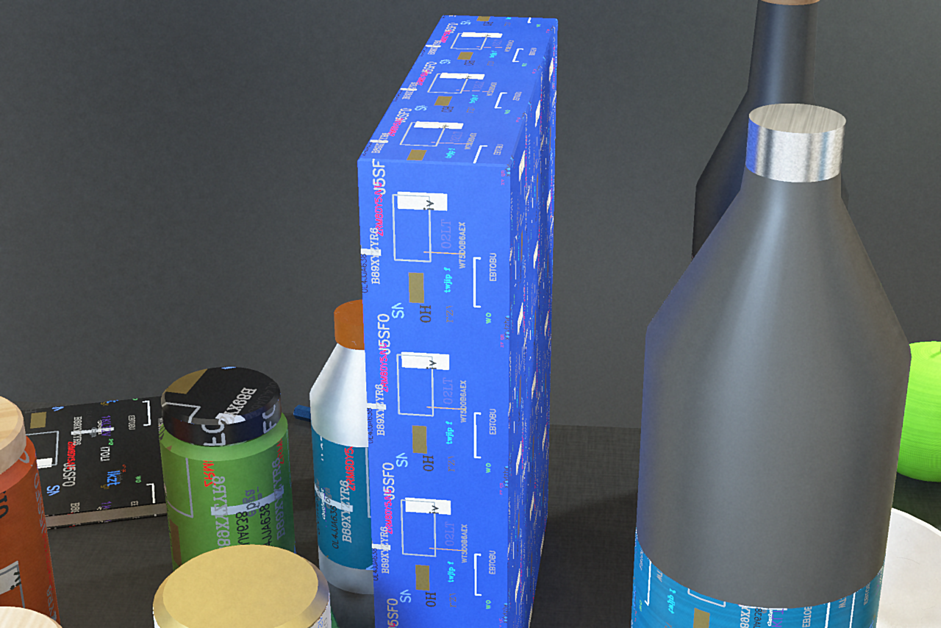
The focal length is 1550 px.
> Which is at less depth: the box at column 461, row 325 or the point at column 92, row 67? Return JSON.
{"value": "box at column 461, row 325"}
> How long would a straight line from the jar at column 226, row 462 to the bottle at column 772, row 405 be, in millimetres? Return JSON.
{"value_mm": 324}
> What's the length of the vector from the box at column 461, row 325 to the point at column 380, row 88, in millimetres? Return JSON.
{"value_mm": 639}
